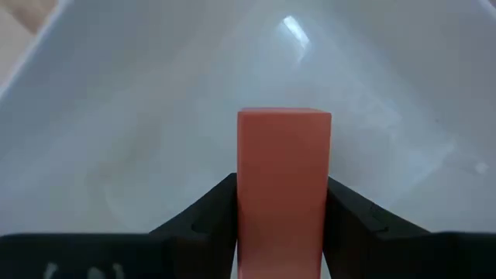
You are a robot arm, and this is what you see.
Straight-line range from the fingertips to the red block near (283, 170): 3.1 centimetres.
